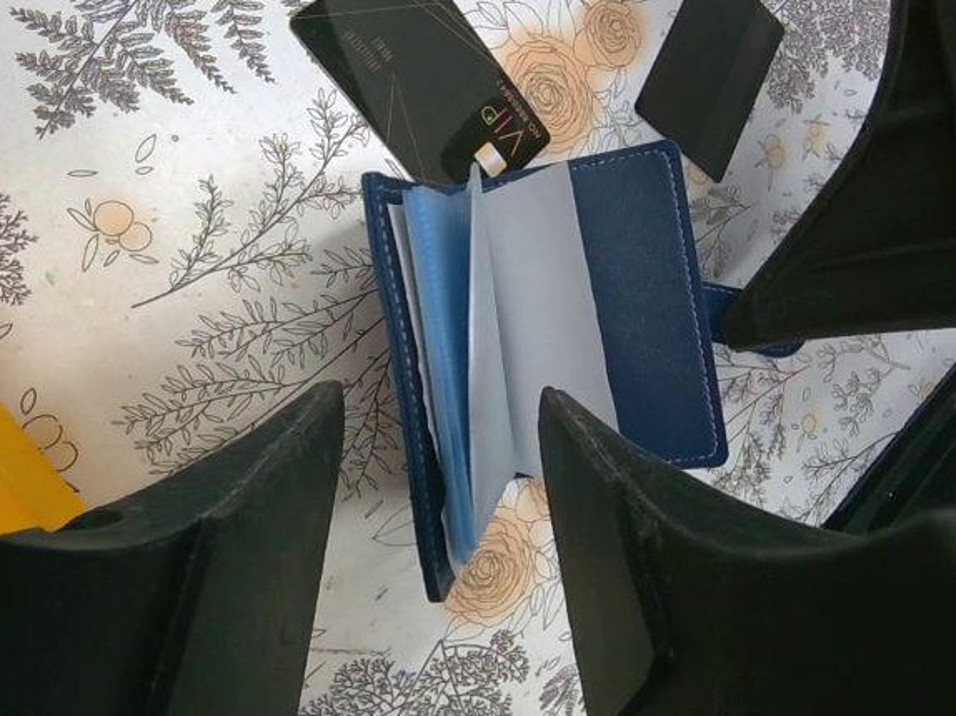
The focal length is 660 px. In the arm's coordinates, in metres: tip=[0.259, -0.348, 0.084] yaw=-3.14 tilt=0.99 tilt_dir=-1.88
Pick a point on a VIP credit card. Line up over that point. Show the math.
VIP credit card: at (387, 32)
Where the gripper would land: (433, 400)
Error right in the picture ≈ 0.008 m (measured in the arm's xy plane; from this camera angle, the point appears left of the landing spot)
Error up in the picture ≈ 0.116 m
Picture right, in the arm's axes = (cos(yaw), sin(yaw)) = (cos(-3.14), sin(-3.14)) = (-1.000, -0.002)
Picture up, in the arm's axes = (-sin(yaw), cos(yaw)) = (0.002, -1.000)
Move = error right · picture right + error up · picture up = 0.008 · (-1.000, -0.002) + 0.116 · (0.002, -1.000) = (-0.008, -0.116) m
Goal = tip + move = (0.259, -0.348) + (-0.008, -0.116) = (0.251, -0.464) m
Distance to move = √((-0.008)² + (-0.116)²) = 0.116 m
Lined up before the move (within 0.02 m)? 0.116 ≥ 0.02, so no
